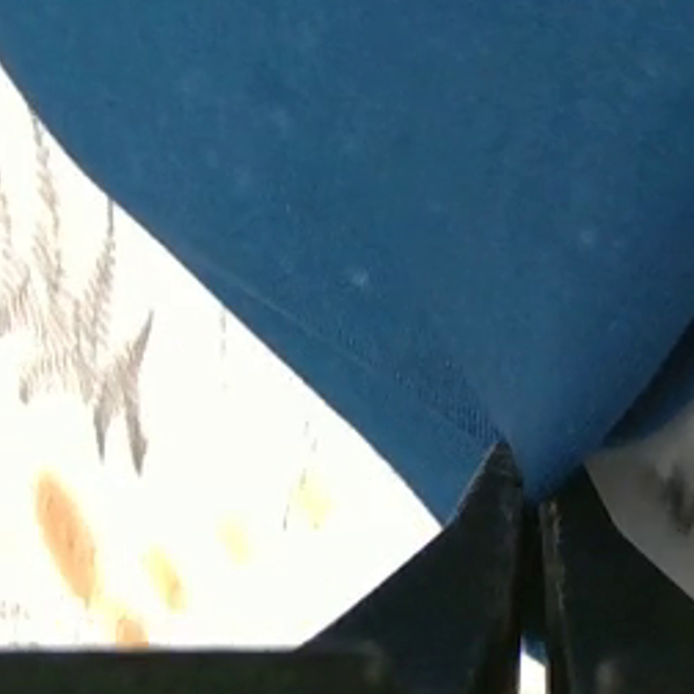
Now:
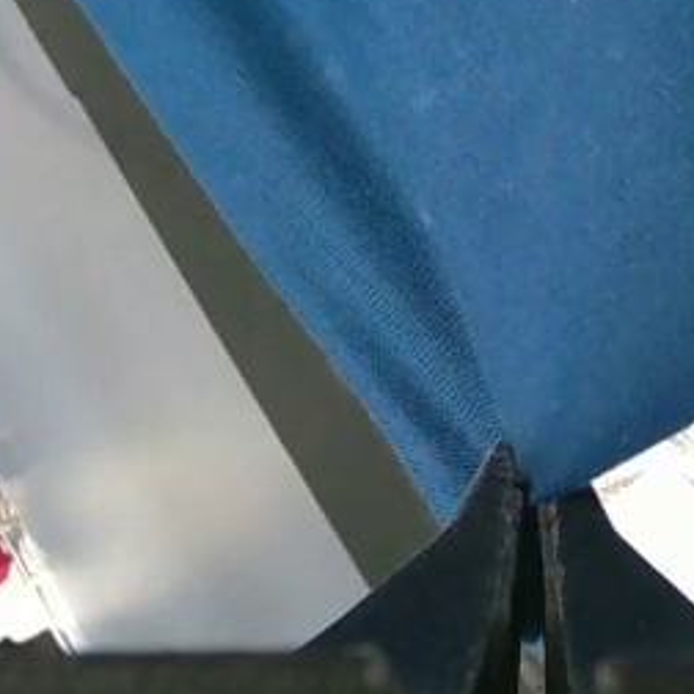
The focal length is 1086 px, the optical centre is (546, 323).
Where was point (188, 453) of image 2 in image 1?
out of view
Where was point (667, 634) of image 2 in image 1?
on the gripper
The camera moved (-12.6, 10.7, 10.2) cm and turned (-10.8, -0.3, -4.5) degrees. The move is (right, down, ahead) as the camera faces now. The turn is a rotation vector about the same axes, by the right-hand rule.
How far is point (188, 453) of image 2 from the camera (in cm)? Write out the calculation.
Same point in image 1: out of view, so can't triangulate
Depth by eye ≈ 43.4 cm
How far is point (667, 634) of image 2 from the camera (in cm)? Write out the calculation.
Same point in image 1: it moves with the camera, so can't triangulate
Depth by eye ≈ 8.3 cm
